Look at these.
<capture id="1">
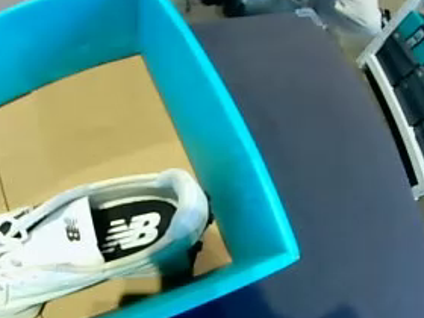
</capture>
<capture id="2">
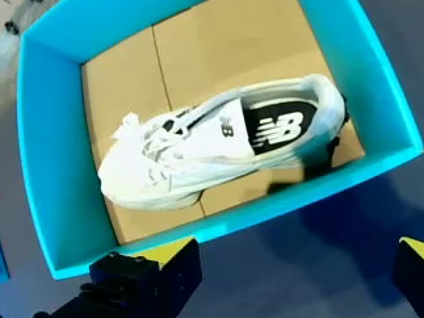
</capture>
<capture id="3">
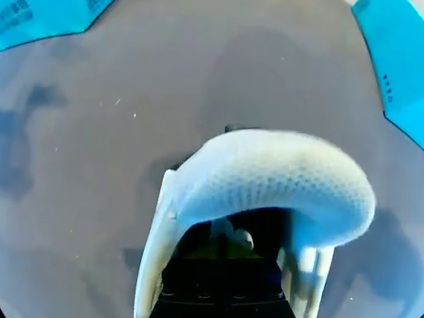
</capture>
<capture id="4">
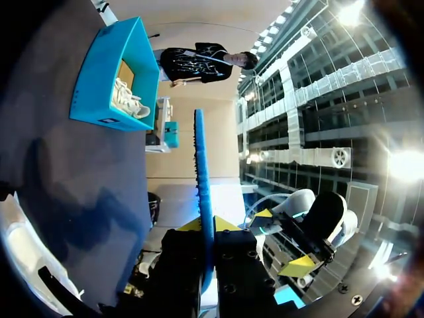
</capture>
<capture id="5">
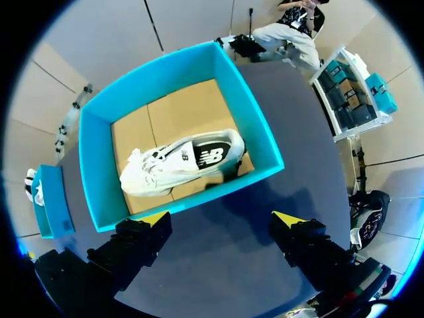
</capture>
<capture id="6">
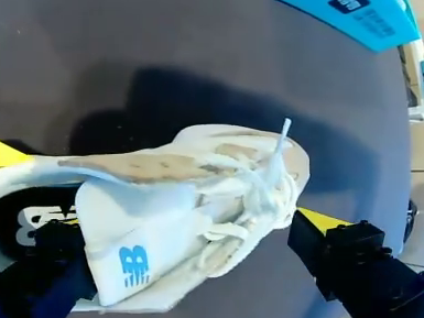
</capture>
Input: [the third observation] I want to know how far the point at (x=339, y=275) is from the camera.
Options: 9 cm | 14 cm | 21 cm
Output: 14 cm
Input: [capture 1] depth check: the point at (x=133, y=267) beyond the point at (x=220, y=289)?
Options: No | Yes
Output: Yes
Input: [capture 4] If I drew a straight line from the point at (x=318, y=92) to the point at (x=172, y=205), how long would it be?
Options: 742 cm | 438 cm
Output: 438 cm
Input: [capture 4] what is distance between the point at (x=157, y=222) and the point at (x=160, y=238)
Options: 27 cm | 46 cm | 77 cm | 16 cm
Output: 27 cm
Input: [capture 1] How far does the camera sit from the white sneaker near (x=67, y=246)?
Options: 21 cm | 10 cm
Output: 21 cm
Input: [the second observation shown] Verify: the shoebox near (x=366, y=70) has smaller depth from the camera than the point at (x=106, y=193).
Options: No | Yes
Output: Yes
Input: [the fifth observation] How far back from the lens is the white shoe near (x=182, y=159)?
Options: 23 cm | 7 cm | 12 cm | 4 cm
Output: 23 cm
